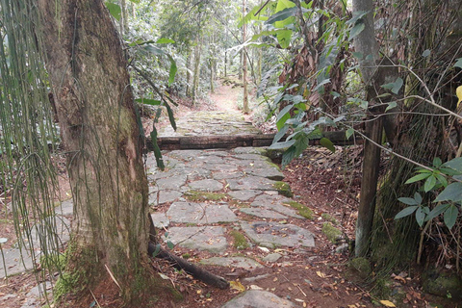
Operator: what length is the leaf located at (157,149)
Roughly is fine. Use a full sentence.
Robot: The span of the leaf located at (157,149) along its longest direction is 0.3 m.
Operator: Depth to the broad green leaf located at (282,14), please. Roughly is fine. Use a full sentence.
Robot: Along the camera's viewing axis, the broad green leaf located at (282,14) is 2.7 m out.
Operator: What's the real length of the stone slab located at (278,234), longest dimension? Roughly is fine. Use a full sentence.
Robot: Physically, the stone slab located at (278,234) is about 0.7 m in length.
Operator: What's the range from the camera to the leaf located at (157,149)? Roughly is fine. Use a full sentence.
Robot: The distance from the camera to the leaf located at (157,149) is 2.5 m.
